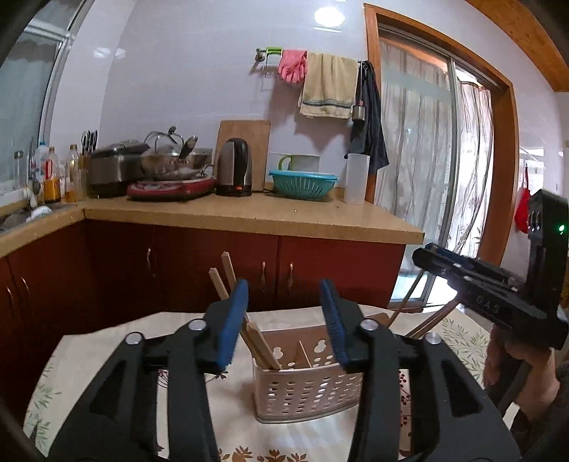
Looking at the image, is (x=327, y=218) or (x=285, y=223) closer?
(x=285, y=223)

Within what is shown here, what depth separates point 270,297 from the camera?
2.005 ft

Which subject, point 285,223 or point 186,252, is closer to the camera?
point 285,223

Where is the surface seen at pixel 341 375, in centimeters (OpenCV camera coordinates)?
(6.2, 15.8, 19.3)

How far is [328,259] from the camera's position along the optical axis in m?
0.572

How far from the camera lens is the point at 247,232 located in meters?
0.548

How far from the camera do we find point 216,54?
869 mm

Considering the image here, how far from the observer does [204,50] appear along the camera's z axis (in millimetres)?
859

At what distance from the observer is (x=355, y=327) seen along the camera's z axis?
0.080 m

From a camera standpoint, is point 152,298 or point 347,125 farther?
point 347,125

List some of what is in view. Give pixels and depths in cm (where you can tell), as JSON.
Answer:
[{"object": "floral tablecloth", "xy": [89, 355]}, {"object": "perforated holder", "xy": [302, 391], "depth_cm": 19.2}]

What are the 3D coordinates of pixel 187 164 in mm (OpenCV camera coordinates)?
(-347, -235, 709)

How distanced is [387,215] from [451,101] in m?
1.314

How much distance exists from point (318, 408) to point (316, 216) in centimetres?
48.0

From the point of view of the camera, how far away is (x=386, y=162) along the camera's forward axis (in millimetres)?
977

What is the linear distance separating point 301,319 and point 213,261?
0.282 metres

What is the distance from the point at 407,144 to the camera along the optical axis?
1193mm
